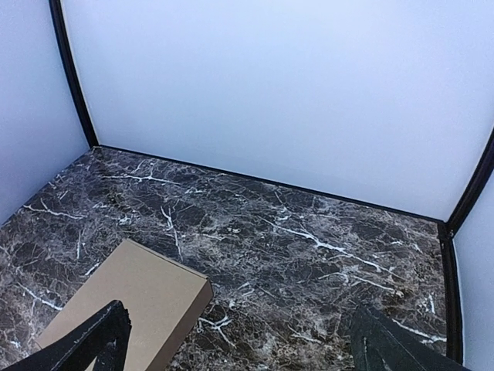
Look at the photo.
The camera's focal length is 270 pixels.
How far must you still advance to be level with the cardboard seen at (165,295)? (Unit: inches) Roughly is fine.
8 in
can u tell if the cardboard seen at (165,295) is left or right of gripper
Left
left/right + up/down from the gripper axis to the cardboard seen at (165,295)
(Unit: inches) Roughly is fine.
Left by 4 in and down by 8 in
